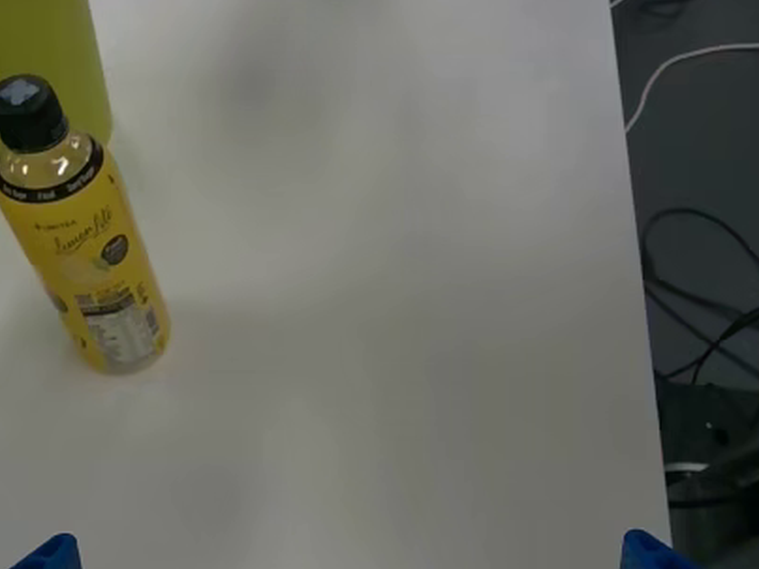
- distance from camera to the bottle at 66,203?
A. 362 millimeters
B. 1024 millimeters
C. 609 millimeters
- A.
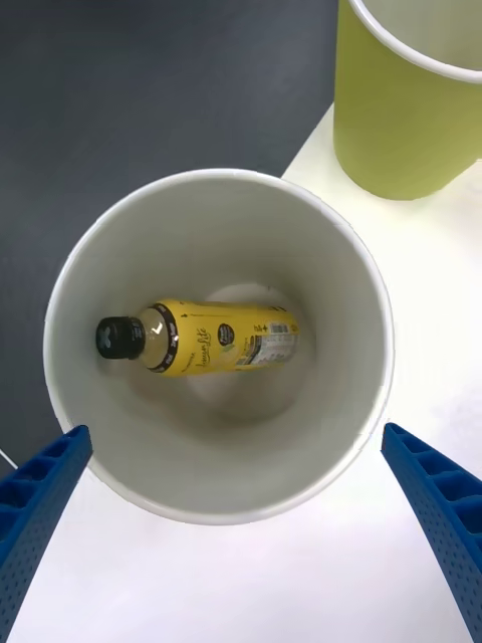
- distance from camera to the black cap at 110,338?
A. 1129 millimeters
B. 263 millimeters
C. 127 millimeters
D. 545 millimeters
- B.
